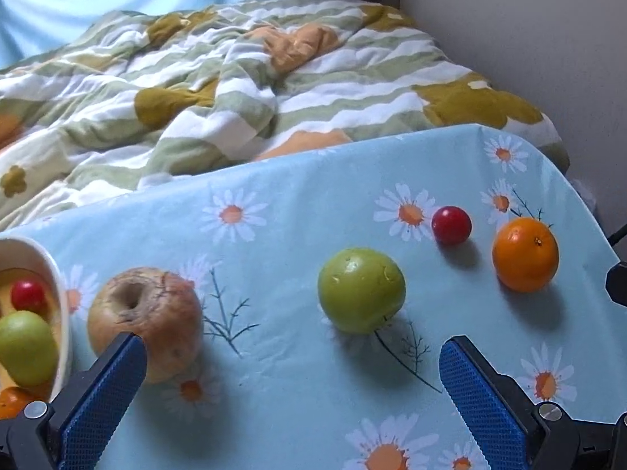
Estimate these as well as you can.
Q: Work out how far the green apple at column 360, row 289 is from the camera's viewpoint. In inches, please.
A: 7.6 inches
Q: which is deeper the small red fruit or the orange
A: the small red fruit
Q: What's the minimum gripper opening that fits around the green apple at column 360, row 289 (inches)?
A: 2.1 inches
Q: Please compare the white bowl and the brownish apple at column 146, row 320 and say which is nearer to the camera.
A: the brownish apple
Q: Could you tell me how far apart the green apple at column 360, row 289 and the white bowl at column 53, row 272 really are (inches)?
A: 8.4 inches
